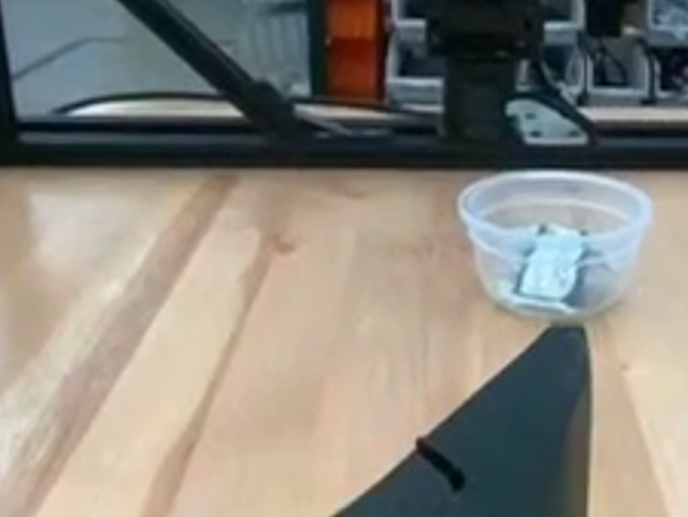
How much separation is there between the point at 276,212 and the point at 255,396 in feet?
0.757

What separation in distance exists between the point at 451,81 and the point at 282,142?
0.133 meters

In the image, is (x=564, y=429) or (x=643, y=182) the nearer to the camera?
(x=564, y=429)

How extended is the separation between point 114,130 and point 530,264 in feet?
1.383

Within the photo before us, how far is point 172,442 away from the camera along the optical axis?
1.434 ft

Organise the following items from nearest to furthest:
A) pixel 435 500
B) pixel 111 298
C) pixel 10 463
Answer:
1. pixel 435 500
2. pixel 10 463
3. pixel 111 298

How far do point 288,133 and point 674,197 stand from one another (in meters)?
0.288

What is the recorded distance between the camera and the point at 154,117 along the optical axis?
817 mm

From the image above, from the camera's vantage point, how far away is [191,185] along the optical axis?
28.98 inches

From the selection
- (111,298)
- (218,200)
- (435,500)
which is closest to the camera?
(435,500)

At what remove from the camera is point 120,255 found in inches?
24.49

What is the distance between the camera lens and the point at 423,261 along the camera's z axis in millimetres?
591

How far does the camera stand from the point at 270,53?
2.743 m

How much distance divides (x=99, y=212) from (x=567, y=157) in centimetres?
33.1

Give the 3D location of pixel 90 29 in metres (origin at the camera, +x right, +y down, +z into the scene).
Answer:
(-1.033, -0.973, 4.423)

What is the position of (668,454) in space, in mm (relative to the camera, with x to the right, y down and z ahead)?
(135, 82, 398)

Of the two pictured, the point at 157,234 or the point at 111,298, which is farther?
the point at 157,234

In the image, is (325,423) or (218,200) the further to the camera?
(218,200)

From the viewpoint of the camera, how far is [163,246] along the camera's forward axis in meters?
0.634

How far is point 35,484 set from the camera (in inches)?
16.38

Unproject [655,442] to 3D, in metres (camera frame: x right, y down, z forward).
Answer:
(0.132, 0.079, 0.408)

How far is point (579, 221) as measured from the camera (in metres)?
0.564
